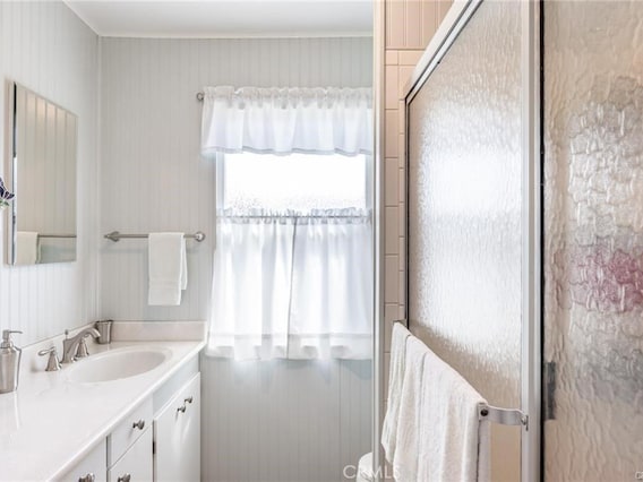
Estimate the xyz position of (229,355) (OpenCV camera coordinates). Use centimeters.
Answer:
(-49, 61, 209)

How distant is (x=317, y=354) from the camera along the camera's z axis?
6.86 feet

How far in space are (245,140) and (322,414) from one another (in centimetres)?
152

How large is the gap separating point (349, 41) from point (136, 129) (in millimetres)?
1241

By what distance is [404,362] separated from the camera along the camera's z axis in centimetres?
108

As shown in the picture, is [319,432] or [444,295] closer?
[444,295]

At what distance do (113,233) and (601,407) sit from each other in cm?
215

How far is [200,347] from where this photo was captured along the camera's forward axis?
6.59 ft

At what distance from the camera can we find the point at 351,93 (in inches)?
83.2

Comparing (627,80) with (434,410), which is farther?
(434,410)

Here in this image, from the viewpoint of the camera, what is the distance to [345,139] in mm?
2090

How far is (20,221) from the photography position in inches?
58.9

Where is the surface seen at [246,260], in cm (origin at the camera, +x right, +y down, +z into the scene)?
(-40, 10, 209)

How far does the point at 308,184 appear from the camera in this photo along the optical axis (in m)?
2.12

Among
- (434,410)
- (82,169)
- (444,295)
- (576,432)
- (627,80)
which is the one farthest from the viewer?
(82,169)

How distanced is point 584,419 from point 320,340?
1623 millimetres

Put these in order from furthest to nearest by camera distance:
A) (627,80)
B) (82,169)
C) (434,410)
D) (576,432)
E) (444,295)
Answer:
(82,169), (444,295), (434,410), (576,432), (627,80)

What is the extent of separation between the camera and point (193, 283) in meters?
2.14

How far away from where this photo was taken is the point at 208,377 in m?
2.13

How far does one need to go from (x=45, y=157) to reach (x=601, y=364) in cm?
197

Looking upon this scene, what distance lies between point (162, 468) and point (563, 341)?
1566 mm

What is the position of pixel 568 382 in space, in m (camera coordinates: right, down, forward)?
(0.34, 0.19, 0.56)
